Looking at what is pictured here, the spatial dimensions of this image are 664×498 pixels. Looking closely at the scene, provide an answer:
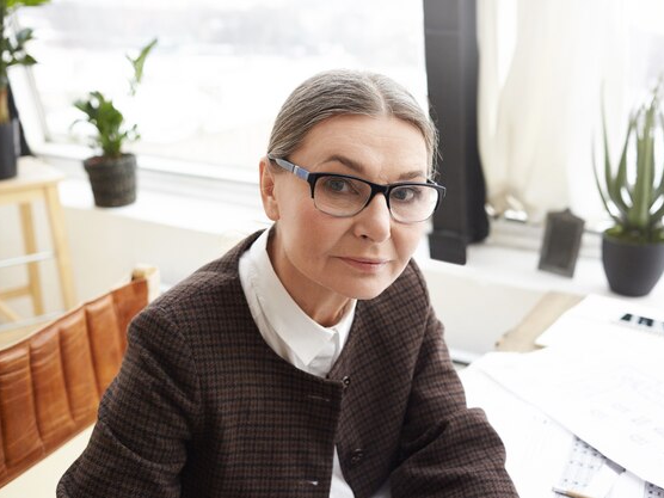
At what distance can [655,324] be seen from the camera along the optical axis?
164 centimetres

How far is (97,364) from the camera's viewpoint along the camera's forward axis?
145 centimetres

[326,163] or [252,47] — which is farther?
[252,47]

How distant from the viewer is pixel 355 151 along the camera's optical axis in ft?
3.19

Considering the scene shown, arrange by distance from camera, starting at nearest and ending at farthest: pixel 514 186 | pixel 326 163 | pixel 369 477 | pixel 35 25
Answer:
1. pixel 326 163
2. pixel 369 477
3. pixel 514 186
4. pixel 35 25

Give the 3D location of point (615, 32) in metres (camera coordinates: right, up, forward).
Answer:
(0.74, 0.57, 2.00)

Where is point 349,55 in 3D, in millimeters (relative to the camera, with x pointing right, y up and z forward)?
(61, 679, 2681)

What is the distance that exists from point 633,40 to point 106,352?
5.21 ft

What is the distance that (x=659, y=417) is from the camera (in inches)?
50.4

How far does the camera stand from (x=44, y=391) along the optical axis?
132 cm

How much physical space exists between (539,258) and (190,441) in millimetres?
1478

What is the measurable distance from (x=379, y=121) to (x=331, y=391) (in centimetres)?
39

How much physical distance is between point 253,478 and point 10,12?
2.28 meters

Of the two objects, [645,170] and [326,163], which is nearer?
[326,163]

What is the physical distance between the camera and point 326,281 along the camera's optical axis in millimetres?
1016

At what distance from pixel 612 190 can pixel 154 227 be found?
1.71 m

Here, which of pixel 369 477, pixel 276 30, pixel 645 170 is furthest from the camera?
pixel 276 30

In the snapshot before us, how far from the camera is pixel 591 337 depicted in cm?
159

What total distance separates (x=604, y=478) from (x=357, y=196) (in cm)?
58

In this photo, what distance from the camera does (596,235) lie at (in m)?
2.32

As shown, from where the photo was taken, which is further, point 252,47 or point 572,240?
point 252,47

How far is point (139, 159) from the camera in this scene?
3.42m

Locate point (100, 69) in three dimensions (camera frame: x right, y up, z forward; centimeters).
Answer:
(-102, 79, 339)
